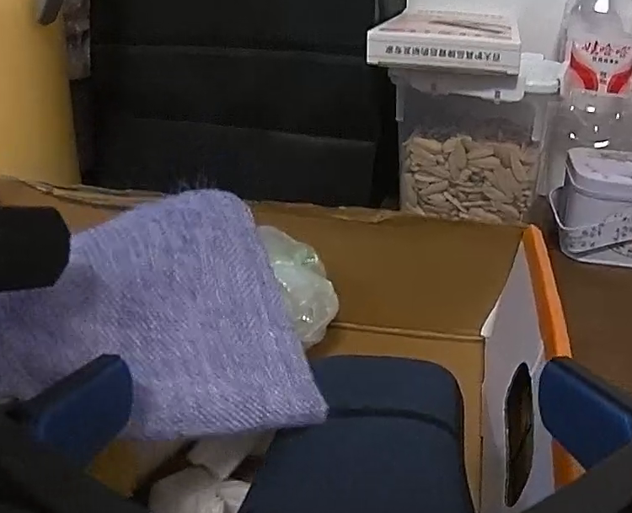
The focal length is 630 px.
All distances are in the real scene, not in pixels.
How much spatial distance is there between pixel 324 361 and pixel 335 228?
75mm

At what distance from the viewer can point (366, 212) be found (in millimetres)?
313

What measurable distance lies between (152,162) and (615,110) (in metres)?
0.38

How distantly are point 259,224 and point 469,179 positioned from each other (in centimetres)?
17.2

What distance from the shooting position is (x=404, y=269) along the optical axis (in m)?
0.32

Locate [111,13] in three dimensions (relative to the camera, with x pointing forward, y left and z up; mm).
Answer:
(481, 175, 203)

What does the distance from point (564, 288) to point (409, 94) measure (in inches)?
6.56

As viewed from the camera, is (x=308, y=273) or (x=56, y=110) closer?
(x=308, y=273)

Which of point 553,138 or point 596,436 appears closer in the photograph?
point 596,436

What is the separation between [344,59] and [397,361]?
24.6cm

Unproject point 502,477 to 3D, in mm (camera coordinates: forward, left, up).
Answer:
(214, -68, -82)

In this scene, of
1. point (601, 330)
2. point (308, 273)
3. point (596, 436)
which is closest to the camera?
point (596, 436)

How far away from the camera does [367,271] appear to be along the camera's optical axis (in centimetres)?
32.3

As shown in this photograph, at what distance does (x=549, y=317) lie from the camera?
0.22 meters

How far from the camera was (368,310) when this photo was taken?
13.15 inches

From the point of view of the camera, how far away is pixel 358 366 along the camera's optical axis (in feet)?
0.86

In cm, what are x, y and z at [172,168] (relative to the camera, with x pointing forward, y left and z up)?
(51.2, 12.1, 7.2)

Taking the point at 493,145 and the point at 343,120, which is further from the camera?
the point at 343,120

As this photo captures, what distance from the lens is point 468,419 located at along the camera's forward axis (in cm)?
27.4

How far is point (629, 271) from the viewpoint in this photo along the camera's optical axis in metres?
0.40

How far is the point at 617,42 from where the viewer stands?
42.0 centimetres

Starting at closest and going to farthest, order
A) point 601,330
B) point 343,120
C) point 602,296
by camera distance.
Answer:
point 601,330 → point 602,296 → point 343,120

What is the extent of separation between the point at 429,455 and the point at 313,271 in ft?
0.42
